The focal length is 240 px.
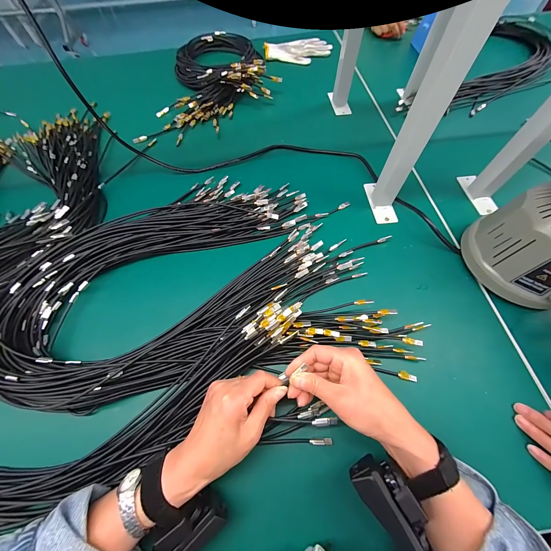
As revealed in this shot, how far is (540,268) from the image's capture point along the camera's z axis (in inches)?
11.86

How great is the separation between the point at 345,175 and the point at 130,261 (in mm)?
439

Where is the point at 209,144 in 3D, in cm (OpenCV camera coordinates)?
(-15.7, -30.9, 56.3)

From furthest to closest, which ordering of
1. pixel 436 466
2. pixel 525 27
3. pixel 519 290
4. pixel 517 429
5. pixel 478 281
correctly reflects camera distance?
pixel 525 27, pixel 478 281, pixel 519 290, pixel 517 429, pixel 436 466

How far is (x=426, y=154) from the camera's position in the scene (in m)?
0.57

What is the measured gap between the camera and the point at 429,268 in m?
0.38

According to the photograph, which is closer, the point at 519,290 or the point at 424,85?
the point at 424,85

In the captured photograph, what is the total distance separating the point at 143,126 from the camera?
66.1 cm

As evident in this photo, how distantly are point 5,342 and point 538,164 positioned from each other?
0.97m

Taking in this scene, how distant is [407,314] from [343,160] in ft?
1.11

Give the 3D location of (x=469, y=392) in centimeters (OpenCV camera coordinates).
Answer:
(25.1, 15.1, 30.8)

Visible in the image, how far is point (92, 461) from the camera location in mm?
270

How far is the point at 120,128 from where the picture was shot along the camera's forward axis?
62.5 centimetres

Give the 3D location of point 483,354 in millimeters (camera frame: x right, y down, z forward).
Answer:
(284, 108, 324)

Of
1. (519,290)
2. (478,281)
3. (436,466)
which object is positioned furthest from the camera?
(478,281)

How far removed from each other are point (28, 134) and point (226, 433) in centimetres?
81.4

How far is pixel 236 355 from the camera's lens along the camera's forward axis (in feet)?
1.00

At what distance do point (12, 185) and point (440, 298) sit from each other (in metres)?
0.90

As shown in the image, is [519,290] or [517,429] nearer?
[517,429]

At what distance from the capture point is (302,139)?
58.2 cm

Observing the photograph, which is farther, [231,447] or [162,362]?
[162,362]

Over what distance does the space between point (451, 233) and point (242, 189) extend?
15.37 inches

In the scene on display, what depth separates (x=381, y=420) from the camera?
0.21 m
